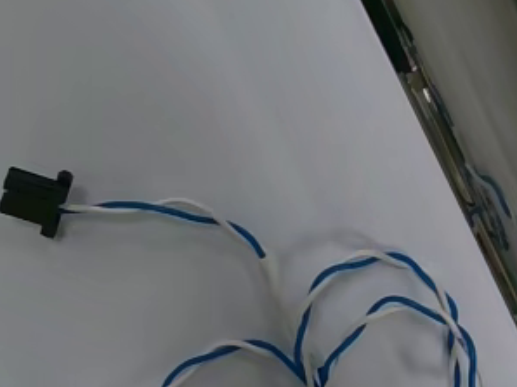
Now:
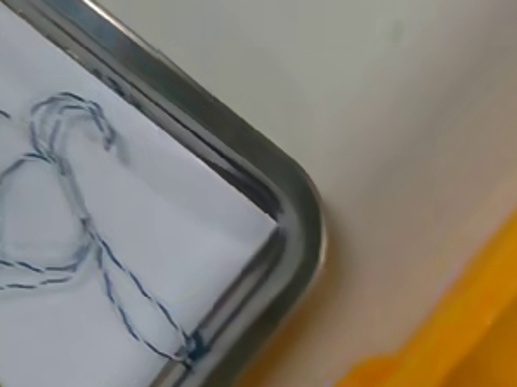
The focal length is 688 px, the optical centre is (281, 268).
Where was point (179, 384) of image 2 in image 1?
out of view
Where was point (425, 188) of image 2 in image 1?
out of view
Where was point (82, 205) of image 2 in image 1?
out of view
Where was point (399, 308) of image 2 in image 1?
out of view
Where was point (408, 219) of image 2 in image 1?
out of view
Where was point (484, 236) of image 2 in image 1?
out of view
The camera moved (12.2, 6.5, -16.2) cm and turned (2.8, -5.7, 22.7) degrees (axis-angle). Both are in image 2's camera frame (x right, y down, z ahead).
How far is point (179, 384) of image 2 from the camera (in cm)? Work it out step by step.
Same point in image 1: out of view, so can't triangulate
Estimated depth ≈ 29.5 cm
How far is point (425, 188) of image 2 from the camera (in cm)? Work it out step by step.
Same point in image 1: out of view, so can't triangulate
Estimated depth ≈ 29.4 cm
